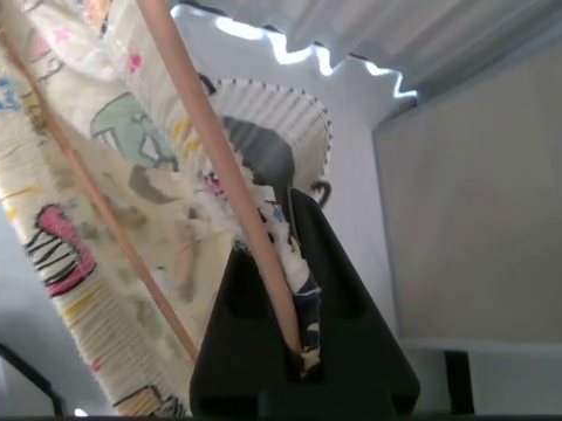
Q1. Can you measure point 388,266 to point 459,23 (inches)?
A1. about 35.0 in

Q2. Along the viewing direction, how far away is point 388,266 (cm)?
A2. about 138.0 cm

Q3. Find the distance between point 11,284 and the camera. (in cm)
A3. about 86.4 cm

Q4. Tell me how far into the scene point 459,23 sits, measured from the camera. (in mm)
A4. about 1379 mm

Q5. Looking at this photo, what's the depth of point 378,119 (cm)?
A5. about 155.9 cm

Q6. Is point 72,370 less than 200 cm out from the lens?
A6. yes

